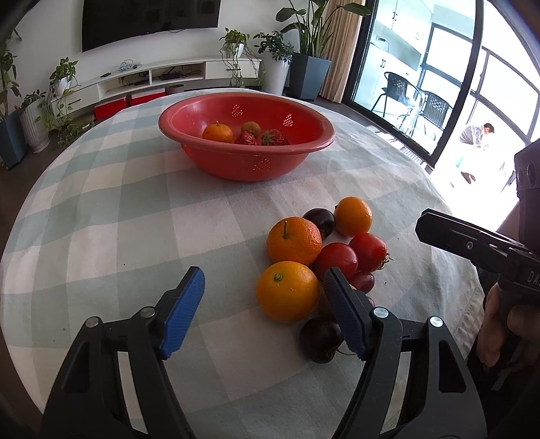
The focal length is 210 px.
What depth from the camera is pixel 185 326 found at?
79 millimetres

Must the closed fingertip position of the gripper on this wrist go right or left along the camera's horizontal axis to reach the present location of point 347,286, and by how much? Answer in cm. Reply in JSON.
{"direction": "right", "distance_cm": 4.0}

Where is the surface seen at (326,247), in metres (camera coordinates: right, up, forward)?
(0.045, -0.022, 0.144)

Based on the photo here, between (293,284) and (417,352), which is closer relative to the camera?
(417,352)

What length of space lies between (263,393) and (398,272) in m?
0.154

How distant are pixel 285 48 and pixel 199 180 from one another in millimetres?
2058

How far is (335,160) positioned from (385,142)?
20.1cm

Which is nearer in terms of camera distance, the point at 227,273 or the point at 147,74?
the point at 227,273

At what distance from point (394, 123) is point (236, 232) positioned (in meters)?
2.690

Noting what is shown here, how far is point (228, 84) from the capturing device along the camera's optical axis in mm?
1916

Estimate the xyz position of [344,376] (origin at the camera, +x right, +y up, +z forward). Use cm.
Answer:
(5.3, -10.5, 10.1)

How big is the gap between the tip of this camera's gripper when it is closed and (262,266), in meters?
0.024

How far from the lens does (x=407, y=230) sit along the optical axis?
200 millimetres

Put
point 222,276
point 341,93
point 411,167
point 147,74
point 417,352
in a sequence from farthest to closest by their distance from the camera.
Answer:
point 341,93, point 147,74, point 411,167, point 222,276, point 417,352

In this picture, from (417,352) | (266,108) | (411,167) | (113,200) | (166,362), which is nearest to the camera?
(417,352)

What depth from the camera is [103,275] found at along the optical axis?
0.407 ft

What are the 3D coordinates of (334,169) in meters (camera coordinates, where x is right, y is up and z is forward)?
(0.093, 0.062, 0.256)

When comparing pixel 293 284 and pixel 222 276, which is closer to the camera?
pixel 293 284

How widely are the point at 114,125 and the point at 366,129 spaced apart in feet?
1.730

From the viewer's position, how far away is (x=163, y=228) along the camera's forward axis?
0.165m

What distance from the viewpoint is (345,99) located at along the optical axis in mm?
2268

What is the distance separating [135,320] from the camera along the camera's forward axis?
6.3 cm

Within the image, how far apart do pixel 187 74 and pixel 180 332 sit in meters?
2.166

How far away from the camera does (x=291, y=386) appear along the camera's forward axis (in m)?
0.096

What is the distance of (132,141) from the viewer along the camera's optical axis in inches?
10.08

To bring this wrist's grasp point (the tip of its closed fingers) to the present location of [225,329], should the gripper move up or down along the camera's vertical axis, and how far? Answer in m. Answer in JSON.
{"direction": "down", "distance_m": 0.037}

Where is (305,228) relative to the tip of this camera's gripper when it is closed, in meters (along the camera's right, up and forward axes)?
(0.029, 0.027, 0.011)
